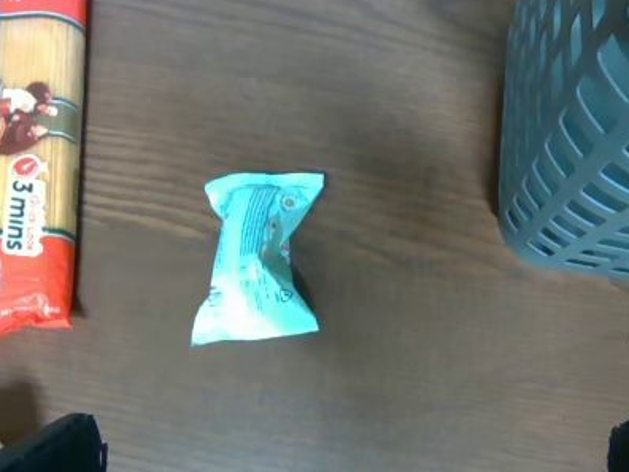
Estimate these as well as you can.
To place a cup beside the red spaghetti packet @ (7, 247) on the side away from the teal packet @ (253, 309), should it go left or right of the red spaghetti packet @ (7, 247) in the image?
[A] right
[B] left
[B] left
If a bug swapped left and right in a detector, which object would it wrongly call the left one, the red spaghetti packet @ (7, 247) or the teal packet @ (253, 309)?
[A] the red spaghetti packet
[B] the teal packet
[B] the teal packet
